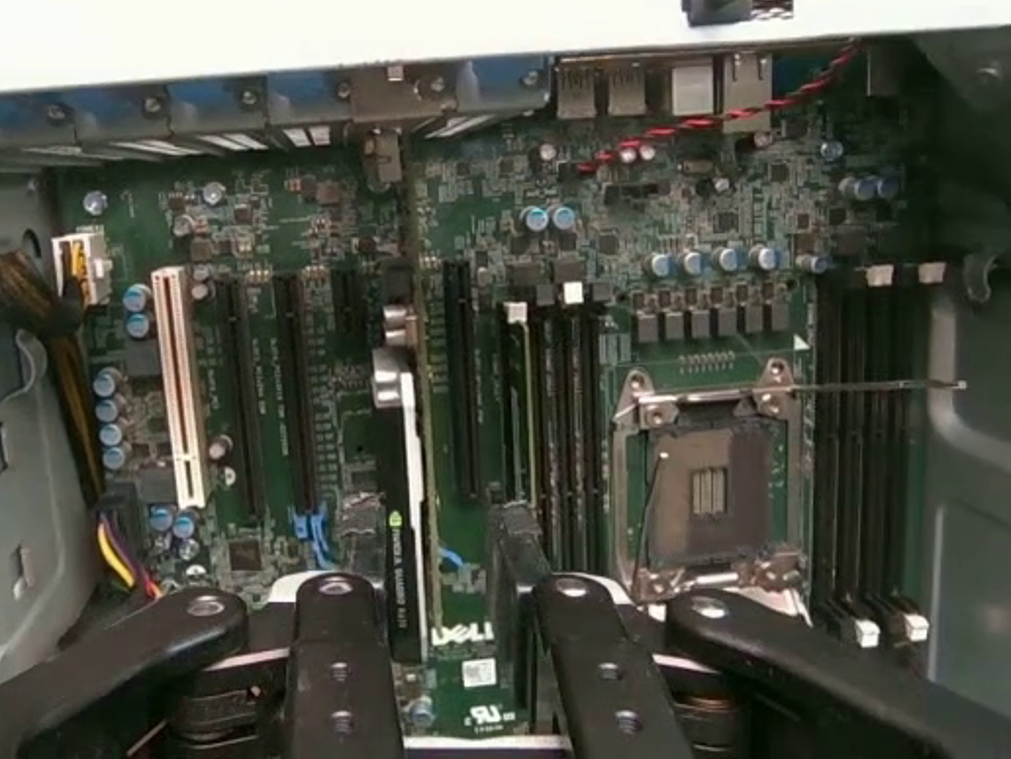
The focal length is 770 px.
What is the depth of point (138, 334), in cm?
27.2
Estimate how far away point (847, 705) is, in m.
0.080
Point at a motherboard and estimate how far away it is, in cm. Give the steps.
Pixel: (447, 381)
Edges: (108, 488), (906, 324)
Apparent span = √((906 - 108)² + (488 - 324)²) = 815 px
Real span ≈ 31.1 cm
Depth = focal length × real span / apparent span = 770 × 31.1 / 815 = 29.4 cm
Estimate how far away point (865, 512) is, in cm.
30.9
